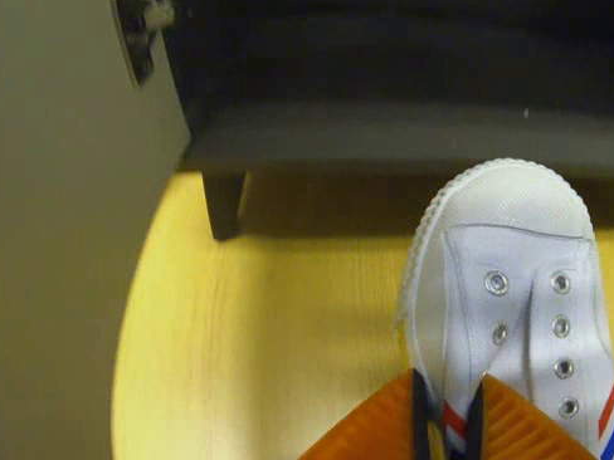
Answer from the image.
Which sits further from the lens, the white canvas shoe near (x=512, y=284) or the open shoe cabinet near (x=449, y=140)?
The open shoe cabinet, I'd say.

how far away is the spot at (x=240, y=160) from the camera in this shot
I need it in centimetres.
Its depth is about 28.3 centimetres.

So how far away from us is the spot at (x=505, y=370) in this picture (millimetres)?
125 millimetres.

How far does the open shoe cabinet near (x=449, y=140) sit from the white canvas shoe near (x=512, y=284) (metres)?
0.182 metres

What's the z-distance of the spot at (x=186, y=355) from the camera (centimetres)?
That's 34.1 centimetres.

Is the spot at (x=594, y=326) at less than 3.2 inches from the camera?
No

